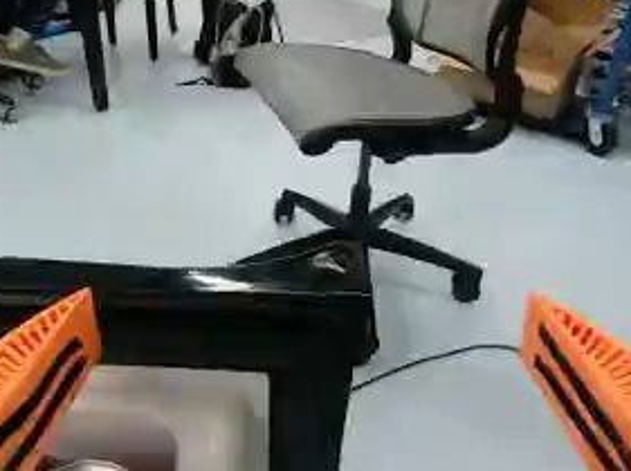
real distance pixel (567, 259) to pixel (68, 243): 144 cm
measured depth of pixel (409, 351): 126 cm
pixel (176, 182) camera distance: 182 cm
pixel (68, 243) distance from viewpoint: 152 cm
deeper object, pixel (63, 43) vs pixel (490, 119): pixel (63, 43)
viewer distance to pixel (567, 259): 159 cm
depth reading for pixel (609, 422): 14 cm
